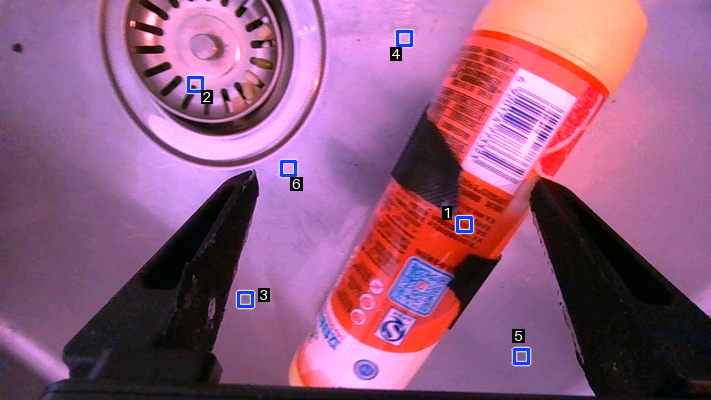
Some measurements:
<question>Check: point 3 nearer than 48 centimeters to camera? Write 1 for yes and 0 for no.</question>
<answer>1</answer>
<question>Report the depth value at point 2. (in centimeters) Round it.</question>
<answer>19 centimeters</answer>
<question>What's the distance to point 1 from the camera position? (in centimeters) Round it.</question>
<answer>12 centimeters</answer>
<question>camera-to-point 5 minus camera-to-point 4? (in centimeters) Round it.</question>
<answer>3 centimeters</answer>
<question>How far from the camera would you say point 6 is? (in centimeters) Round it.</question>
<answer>19 centimeters</answer>
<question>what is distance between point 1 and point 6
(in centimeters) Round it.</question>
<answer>10 centimeters</answer>
